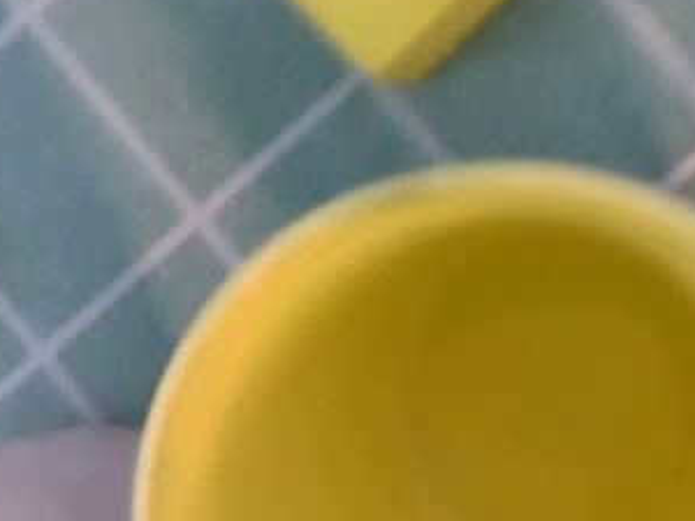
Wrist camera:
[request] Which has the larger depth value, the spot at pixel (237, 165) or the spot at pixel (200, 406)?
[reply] The spot at pixel (237, 165) is the more distant one.
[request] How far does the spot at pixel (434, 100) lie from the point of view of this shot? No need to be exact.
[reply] About 0.24 meters from the camera.
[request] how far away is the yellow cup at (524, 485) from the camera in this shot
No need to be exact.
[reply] It's roughly 0.23 meters from the lens.
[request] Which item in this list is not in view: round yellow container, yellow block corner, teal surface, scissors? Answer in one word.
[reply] Scissors
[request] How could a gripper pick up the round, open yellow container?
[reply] Grip it gently by the rim
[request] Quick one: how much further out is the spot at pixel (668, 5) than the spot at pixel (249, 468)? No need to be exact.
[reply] That's about 0.04 meters.
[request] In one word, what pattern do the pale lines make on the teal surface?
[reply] Grid
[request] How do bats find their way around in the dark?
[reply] Many bats make high-pitched calls and listen for the echoes.
